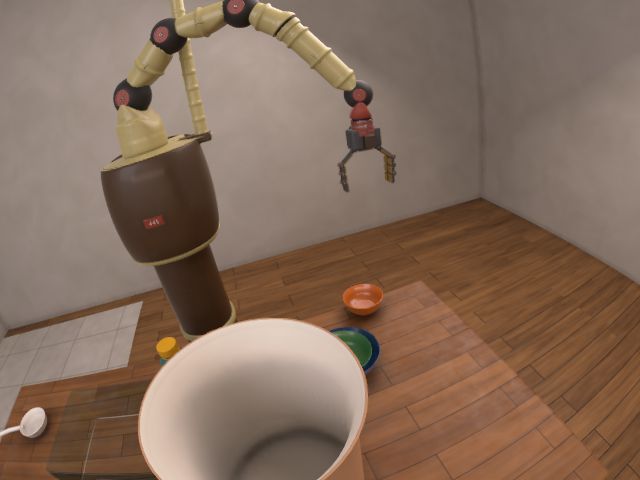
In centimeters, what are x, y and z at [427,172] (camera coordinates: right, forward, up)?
(102.8, 301.5, 64.5)

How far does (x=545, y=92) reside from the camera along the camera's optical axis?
6.808 feet

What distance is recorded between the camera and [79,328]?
225.8 cm

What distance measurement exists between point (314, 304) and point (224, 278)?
35.54 inches

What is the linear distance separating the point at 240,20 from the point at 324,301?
1.814 meters

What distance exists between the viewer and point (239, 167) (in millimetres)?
2497

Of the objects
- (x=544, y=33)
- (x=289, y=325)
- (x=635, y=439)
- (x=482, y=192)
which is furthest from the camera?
(x=482, y=192)

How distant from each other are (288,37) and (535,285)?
7.012 ft

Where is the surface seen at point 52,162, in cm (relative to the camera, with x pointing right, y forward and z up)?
(-211.6, 197.6, 61.3)

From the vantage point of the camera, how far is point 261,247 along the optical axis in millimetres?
2831

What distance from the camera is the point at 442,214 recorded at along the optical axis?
3114mm

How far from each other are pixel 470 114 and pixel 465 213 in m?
0.996

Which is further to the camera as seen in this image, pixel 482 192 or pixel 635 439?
pixel 482 192

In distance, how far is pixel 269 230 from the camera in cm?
278.9

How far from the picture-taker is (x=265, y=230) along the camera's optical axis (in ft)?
9.114

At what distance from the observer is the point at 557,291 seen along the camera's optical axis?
6.005ft

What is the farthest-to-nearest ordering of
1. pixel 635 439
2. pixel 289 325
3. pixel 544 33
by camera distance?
1. pixel 544 33
2. pixel 635 439
3. pixel 289 325

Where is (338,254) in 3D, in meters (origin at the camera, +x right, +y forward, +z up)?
(0.154, 2.753, -0.121)

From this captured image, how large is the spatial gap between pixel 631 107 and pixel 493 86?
4.707ft

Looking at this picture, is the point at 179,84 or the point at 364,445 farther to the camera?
the point at 179,84

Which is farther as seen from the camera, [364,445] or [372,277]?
[372,277]

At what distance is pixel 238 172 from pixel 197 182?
5.333 ft

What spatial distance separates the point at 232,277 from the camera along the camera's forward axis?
8.792 feet
